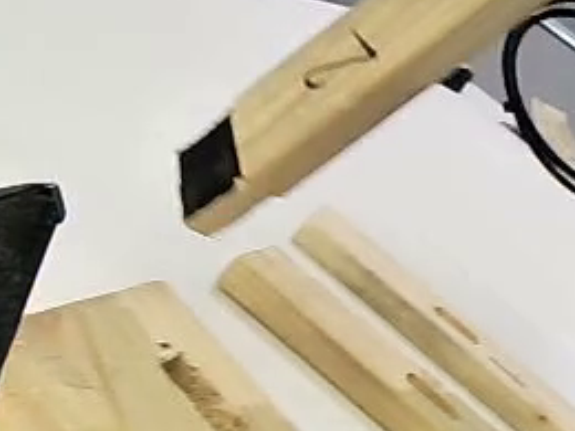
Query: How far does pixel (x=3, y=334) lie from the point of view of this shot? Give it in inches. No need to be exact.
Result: Somewhere near 4in.
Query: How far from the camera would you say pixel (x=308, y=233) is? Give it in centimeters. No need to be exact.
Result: Pixel (x=308, y=233) sits about 43cm away.
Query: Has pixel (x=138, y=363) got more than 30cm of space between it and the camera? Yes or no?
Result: No.
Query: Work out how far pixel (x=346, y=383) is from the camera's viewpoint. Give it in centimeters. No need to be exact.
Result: Roughly 33cm from the viewpoint.
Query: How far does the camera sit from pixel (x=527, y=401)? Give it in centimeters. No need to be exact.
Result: Pixel (x=527, y=401) sits about 38cm away.
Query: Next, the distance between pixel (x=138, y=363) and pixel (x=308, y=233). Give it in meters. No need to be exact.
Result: I get 0.20m.
